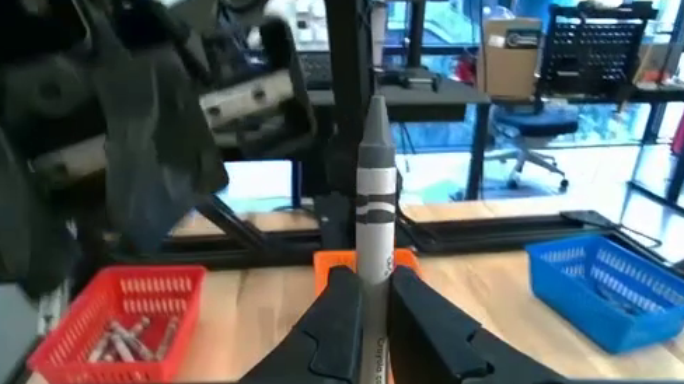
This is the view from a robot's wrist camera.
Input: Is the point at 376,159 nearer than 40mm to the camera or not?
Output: No
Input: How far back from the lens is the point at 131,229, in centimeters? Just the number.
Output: 11
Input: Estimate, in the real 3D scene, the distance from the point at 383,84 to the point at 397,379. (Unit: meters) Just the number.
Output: 1.09
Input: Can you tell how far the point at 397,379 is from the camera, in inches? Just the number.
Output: 4
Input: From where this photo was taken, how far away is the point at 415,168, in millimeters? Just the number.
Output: 3325
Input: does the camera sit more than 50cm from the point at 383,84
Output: Yes
